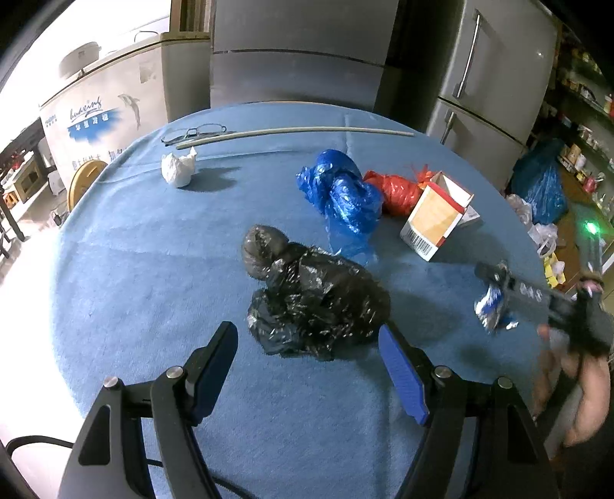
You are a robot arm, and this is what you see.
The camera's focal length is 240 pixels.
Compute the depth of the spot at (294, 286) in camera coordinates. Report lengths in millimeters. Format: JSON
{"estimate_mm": 150}
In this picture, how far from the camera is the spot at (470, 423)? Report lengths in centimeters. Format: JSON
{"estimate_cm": 13}
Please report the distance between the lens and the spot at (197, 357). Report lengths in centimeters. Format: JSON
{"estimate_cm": 8}
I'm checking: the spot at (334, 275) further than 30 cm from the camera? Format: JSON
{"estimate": false}
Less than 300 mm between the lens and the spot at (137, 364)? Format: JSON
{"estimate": true}
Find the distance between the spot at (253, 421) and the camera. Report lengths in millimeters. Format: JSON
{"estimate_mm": 129}
